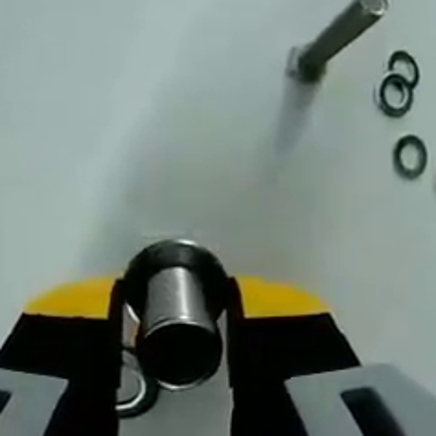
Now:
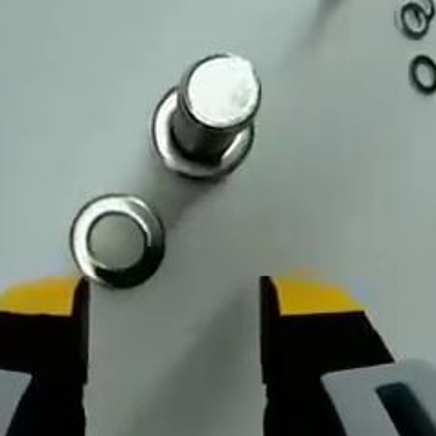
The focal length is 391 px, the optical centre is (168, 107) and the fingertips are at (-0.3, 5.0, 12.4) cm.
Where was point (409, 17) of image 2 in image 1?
[390, 92]
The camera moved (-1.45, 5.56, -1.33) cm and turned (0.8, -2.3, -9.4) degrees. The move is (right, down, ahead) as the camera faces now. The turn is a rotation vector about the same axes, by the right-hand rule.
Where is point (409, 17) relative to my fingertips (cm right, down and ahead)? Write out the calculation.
In image 1: (390, 92)
Lens distortion: too large to triangulate
Depth ≈ 16.3 cm
Right of the camera ≈ 11.9 cm
Down from the camera ≈ -4.4 cm
Offset = (right, down, depth) - fingertips = (11.9, -4.4, 16.3) - (-0.3, 5.0, 12.4) = (12.2, -9.4, 3.9) cm
Between the fingers? no
